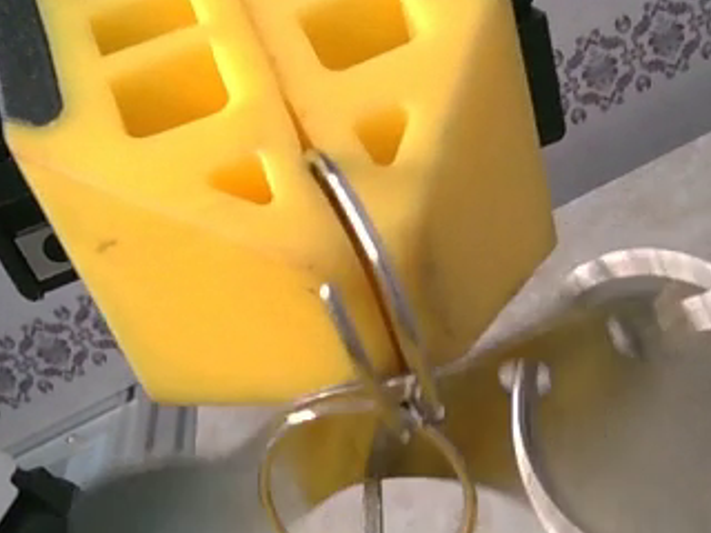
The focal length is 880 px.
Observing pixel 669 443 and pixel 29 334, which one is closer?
pixel 669 443

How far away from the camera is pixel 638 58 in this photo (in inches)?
28.50

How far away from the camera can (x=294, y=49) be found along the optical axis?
0.266 ft

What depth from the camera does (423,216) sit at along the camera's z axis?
70 mm

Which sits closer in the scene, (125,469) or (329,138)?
(329,138)

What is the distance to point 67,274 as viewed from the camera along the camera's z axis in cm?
15.4

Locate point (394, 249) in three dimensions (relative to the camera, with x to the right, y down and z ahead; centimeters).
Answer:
(0.3, -0.1, 6.8)

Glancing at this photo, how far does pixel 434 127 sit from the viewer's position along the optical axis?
0.073 metres

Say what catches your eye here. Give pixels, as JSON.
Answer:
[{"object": "small split ring", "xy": [281, 494]}]

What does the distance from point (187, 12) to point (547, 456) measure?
0.463 meters

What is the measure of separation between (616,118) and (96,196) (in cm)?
72.5

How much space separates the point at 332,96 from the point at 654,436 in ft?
1.506

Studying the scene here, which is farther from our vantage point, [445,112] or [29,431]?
[29,431]

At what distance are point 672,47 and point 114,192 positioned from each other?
0.729 m

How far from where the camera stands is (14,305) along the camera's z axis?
76.6cm

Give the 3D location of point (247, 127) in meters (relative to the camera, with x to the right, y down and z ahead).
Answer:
(-0.009, -0.012, 0.076)

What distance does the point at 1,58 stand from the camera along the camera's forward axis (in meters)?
0.087

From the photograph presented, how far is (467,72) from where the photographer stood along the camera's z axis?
3.03 inches
